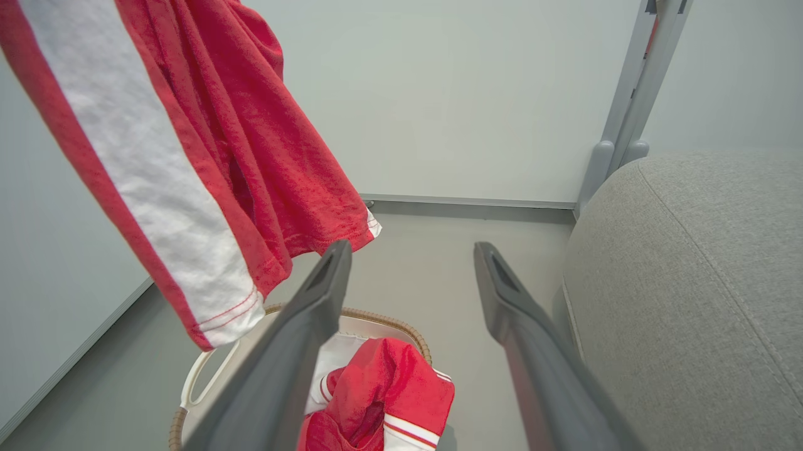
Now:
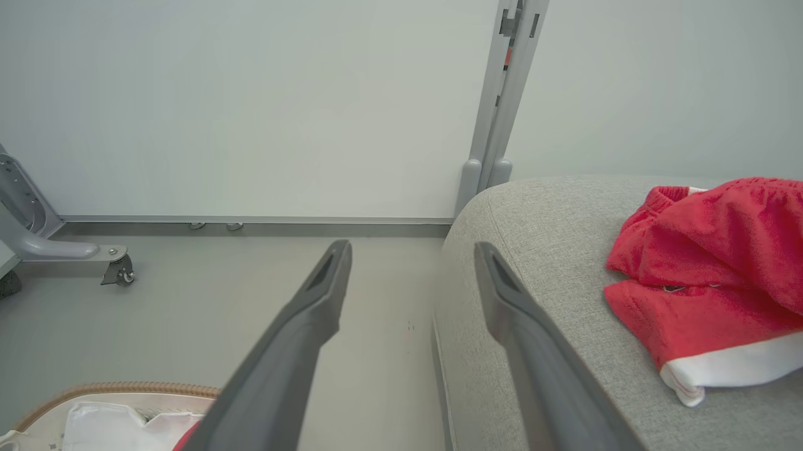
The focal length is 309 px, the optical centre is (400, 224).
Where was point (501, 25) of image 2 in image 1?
[648, 4]
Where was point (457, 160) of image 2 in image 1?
[586, 142]
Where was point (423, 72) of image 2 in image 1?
[559, 55]
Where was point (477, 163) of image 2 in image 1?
[609, 144]
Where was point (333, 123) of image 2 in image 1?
[466, 109]
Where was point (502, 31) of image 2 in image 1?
[648, 9]
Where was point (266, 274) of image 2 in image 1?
[395, 245]
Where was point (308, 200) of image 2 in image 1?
[434, 181]
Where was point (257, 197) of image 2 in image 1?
[391, 178]
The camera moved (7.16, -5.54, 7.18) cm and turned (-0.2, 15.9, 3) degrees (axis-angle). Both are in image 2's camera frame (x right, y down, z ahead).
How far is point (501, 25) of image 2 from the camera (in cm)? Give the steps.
Same point in image 1: (648, 4)
Lens distortion: too large to triangulate
Depth by eye ≈ 50.6 cm
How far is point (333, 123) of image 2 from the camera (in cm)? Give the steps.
Same point in image 1: (466, 109)
Lens distortion: small
Without the rotation = (466, 109) rotated by (0.2, -15.9, -3) degrees = (373, 109)
Parallax in x = 373 − 333 = 40 px
Pixels from centre = 373 − 400 = -27 px
Depth = (focal length × move right − pixels from centre × move ahead) / parallax = (309 × 7.16 − (-27) × 7.18) / 40 = (2212.44 − (-193.86)) / 40 = 2406.3 / 40 = 60.2 cm
